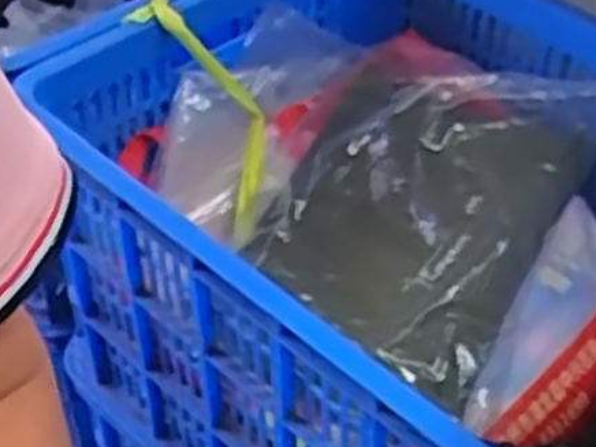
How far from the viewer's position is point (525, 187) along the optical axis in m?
0.82

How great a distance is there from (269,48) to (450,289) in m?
0.30

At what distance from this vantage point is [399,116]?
0.85 metres

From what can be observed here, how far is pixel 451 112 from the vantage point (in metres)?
0.86

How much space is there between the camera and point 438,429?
0.56 m

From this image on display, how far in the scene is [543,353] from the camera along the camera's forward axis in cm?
80.6

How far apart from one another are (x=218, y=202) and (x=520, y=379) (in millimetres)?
286

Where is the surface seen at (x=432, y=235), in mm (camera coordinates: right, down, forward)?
(102, 9, 792)

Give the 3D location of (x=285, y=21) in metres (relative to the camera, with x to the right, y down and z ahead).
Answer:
(-0.011, -0.173, 0.896)

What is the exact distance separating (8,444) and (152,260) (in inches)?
15.09

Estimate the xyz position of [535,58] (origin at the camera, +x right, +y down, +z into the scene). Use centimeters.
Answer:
(20.1, -14.0, 87.9)

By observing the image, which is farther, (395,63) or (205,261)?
(395,63)

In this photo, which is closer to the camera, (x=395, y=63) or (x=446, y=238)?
(x=446, y=238)

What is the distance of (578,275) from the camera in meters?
0.86

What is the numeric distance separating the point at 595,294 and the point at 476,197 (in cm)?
13.9

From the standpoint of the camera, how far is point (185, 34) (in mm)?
831

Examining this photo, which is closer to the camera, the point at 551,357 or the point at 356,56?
the point at 551,357

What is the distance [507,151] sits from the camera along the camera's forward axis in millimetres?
828

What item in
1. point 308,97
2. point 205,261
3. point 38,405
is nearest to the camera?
point 38,405

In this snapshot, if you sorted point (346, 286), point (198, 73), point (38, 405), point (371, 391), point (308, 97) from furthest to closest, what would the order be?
point (308, 97) > point (198, 73) > point (346, 286) > point (371, 391) > point (38, 405)

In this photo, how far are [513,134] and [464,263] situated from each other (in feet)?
0.43

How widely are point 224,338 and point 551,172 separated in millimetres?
298

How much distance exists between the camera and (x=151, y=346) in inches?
32.57
